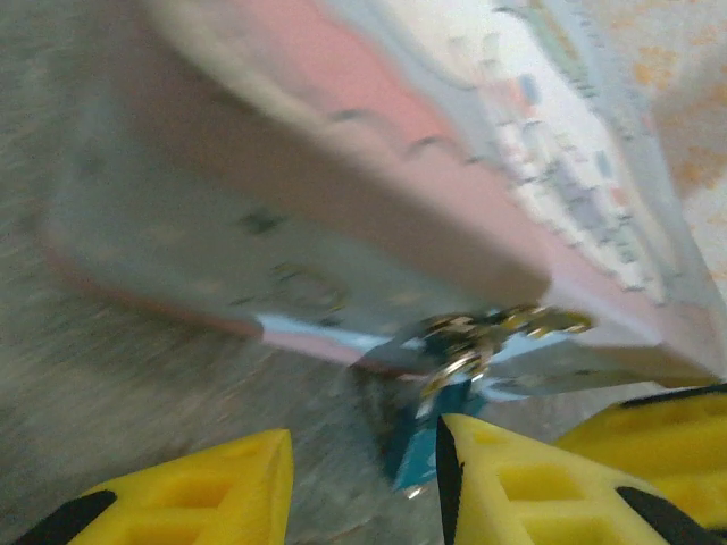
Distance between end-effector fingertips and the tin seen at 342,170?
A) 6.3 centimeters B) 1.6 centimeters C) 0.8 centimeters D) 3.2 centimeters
A) 6.3 centimeters

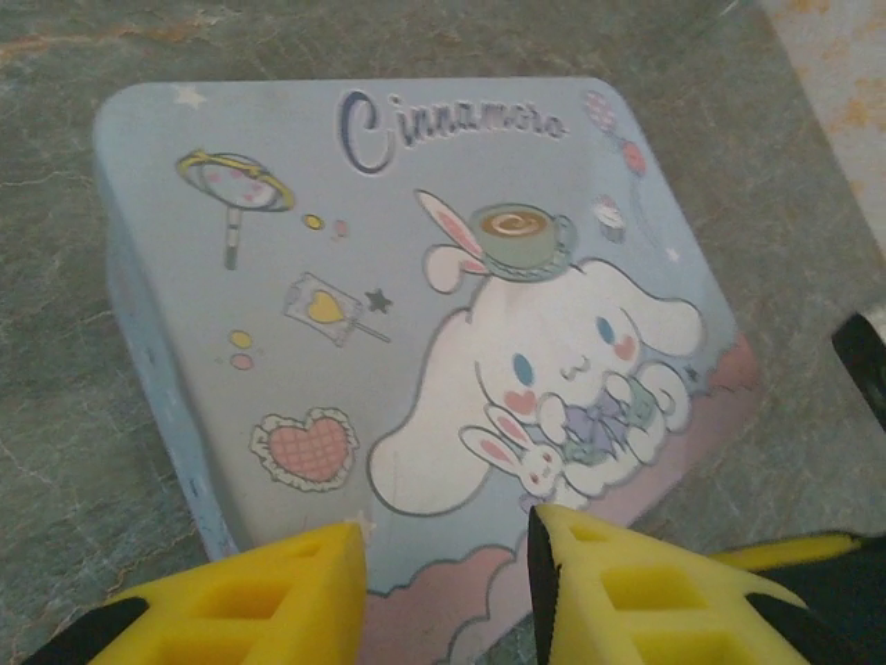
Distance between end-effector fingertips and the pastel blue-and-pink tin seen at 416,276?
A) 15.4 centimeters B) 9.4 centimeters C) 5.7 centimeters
C) 5.7 centimeters

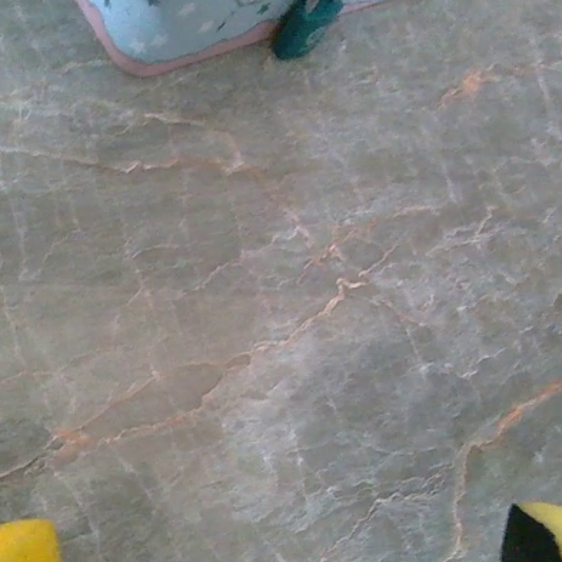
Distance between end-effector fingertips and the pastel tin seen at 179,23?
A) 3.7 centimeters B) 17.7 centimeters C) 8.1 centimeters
B) 17.7 centimeters

